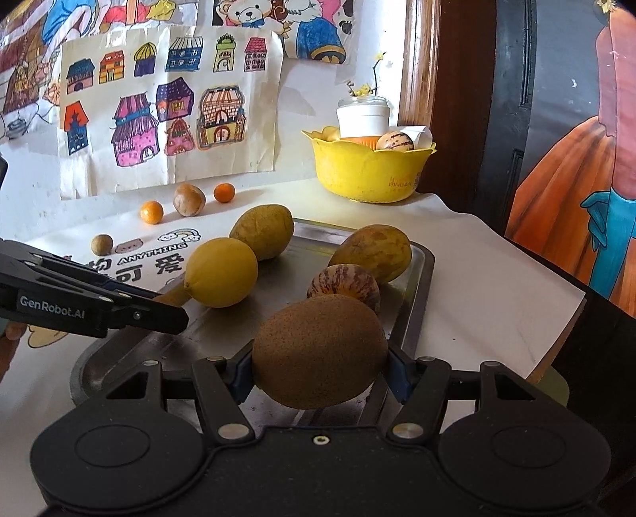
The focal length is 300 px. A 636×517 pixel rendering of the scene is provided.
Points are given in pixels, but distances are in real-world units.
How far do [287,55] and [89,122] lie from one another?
0.34 metres

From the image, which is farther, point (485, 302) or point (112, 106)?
point (112, 106)

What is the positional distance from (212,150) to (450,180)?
47.6 cm

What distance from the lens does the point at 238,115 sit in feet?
1.39

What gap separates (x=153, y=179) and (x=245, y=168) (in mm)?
162

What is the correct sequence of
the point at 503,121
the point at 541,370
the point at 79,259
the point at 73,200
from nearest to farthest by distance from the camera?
the point at 541,370 → the point at 79,259 → the point at 73,200 → the point at 503,121

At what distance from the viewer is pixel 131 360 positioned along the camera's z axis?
179mm

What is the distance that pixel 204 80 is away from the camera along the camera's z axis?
36.5 cm

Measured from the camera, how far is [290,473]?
4.5 centimetres

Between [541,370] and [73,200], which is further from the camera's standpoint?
[73,200]

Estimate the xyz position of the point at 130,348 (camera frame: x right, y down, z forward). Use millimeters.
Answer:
(-145, 57, 187)

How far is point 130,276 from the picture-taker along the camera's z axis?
265 millimetres

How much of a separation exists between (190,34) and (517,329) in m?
0.57

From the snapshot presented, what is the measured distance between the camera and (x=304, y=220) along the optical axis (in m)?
0.36

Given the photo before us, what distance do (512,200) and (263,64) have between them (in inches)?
23.26

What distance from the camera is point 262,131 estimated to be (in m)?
0.46

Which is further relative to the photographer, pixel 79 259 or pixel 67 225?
pixel 67 225

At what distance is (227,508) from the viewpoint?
36mm

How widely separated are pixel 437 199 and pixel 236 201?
0.34 meters

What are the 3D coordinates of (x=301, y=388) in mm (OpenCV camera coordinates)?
(-7, 42, 104)

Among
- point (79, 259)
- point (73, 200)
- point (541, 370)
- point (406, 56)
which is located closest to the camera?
point (541, 370)

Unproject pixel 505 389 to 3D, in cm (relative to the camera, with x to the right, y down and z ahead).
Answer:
(5.7, 3.5, 7.4)

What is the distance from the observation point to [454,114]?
485mm
